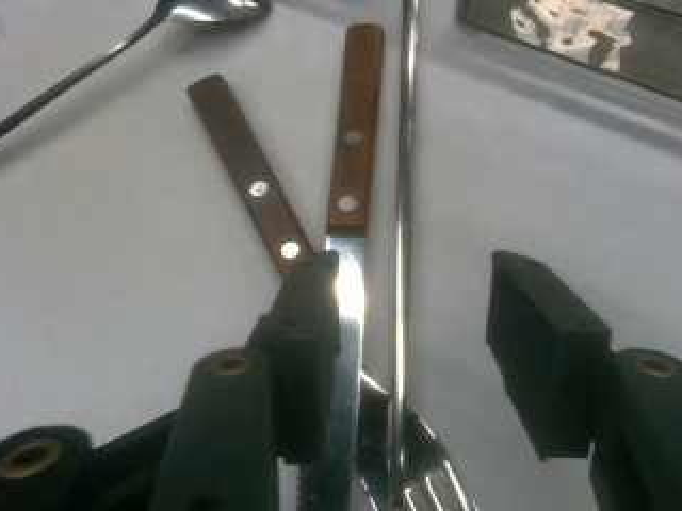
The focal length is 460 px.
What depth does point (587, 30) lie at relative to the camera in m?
0.176

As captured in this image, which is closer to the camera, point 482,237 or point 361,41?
point 482,237

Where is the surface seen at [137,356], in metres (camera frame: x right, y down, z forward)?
(-0.064, 0.032, 0.151)

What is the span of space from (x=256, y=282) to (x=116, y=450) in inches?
3.74

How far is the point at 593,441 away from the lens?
0.228 ft

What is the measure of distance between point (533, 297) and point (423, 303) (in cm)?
6.9

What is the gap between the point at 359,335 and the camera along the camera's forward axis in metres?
0.138

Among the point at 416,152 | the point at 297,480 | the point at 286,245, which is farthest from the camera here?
the point at 416,152

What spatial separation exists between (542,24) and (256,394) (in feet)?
0.606

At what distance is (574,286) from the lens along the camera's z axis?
142 mm

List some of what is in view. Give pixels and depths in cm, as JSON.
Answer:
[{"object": "wooden-handled knife", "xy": [352, 128], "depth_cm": 16.6}]

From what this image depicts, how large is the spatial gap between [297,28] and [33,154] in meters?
0.120

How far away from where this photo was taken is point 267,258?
0.160 m

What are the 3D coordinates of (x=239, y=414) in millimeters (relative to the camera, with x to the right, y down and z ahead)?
(-13, 20, 59)

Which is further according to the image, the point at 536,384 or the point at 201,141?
the point at 201,141

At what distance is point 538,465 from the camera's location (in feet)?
0.403

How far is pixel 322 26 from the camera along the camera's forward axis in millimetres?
205

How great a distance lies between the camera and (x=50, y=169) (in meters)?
0.188
